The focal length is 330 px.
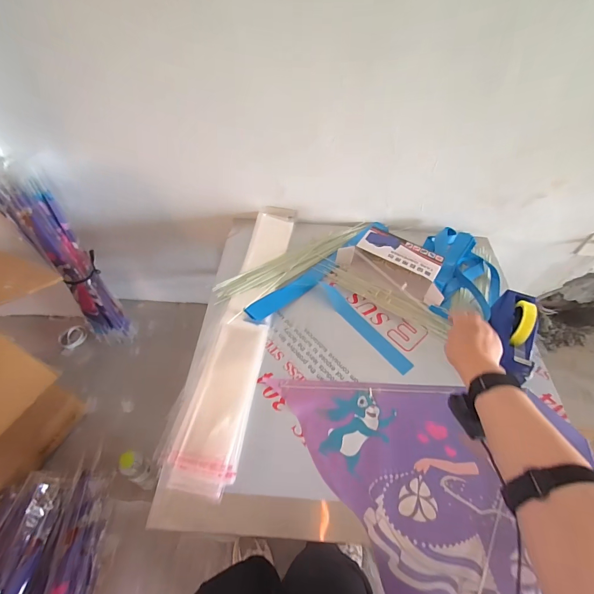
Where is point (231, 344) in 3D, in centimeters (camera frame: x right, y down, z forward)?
(-14.2, 10.2, 71.9)

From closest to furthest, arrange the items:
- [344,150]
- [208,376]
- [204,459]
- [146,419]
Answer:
[204,459]
[208,376]
[344,150]
[146,419]

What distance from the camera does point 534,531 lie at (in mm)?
313

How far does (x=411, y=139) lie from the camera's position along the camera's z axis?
34.76 inches

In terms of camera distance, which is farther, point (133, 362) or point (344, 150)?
point (133, 362)

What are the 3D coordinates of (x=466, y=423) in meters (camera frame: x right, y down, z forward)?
(0.238, 0.177, 0.468)

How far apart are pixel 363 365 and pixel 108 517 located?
30.72 inches

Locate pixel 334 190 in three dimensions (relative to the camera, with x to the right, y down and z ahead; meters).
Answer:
(0.111, -0.312, 0.976)

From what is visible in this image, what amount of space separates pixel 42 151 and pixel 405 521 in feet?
3.967

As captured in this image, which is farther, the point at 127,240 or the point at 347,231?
the point at 127,240

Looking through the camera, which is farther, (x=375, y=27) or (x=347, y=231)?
(x=347, y=231)

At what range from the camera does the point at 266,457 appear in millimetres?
603

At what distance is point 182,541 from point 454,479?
0.690 meters

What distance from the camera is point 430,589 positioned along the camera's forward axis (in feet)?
1.630

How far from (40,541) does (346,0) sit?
1457mm

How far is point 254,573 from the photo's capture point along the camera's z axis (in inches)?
19.40

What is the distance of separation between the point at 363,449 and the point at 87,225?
104.1 centimetres

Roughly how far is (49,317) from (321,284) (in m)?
1.093

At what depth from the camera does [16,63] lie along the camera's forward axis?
783 millimetres

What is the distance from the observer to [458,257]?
0.906 m

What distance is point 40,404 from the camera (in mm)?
886

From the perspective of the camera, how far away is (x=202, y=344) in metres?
0.722

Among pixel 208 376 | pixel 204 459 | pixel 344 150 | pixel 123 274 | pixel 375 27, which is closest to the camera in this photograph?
pixel 204 459
